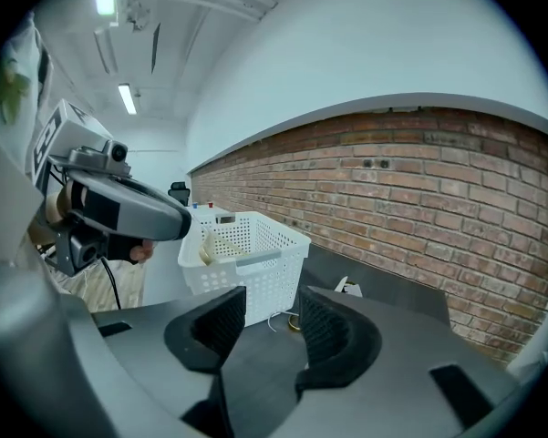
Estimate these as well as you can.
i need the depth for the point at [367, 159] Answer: Approx. 50.1 centimetres
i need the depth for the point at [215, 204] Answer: Approx. 201.6 centimetres
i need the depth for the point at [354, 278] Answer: Approx. 46.8 centimetres
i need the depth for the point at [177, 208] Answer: Approx. 8.8 centimetres
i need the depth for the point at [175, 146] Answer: Approx. 309.3 centimetres
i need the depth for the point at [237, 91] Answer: Approx. 95.4 centimetres
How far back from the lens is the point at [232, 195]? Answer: Approx. 152.7 centimetres
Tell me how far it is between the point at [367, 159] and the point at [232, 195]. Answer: Approx. 135.4 centimetres
